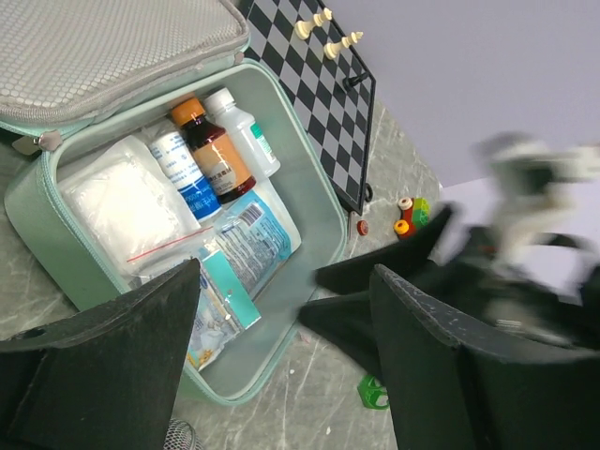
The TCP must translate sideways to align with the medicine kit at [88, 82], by 12.2 cm left.
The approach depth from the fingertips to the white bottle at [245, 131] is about 23.3 cm.
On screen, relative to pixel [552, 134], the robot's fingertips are lower.
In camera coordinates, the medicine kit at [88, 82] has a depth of 21.8 cm.
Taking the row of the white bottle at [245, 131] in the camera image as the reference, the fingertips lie below it.
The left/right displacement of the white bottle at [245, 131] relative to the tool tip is 5.2 cm left.
